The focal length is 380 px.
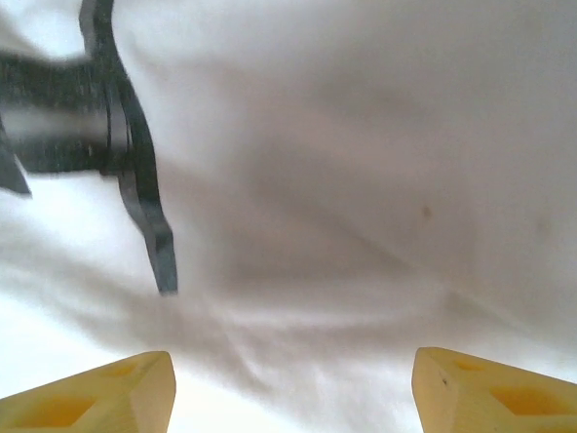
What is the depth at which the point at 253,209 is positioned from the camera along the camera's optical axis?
0.11m

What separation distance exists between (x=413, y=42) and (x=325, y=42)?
0.94 inches

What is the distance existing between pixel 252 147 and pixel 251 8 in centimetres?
3.9

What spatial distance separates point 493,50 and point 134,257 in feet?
0.40

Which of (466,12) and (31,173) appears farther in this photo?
(31,173)

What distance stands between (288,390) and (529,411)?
0.07m

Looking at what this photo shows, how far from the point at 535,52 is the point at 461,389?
87 millimetres

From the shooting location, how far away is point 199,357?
0.12 m

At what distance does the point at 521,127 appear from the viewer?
0.333 feet

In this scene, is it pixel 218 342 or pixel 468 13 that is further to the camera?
pixel 218 342

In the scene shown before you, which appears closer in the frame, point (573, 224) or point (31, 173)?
point (573, 224)

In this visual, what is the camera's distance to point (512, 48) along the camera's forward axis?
100 mm

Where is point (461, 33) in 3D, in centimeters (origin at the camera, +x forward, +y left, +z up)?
(10.1, -4.6, 4.9)

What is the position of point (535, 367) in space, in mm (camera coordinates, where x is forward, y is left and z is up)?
(109, -72, -44)

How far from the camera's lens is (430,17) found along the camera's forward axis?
0.10 m

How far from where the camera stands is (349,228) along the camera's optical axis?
0.11 metres

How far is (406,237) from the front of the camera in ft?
0.36

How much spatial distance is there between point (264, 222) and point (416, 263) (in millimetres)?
46

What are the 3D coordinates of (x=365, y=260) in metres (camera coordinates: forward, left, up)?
(0.112, -0.022, -0.013)

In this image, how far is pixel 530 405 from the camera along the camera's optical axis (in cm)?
7.1

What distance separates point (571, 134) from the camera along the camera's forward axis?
0.328 ft
